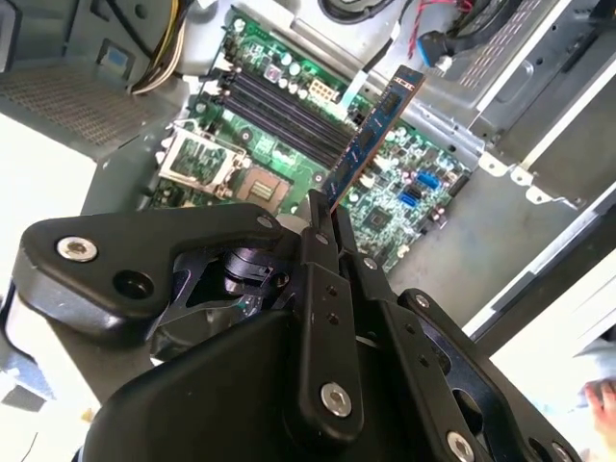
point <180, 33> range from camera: 11.9 inches
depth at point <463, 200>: 13.7 inches
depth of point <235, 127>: 13.0 inches
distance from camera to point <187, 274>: 3.6 inches
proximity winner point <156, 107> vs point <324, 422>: point <324, 422>
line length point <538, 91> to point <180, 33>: 12.0 inches
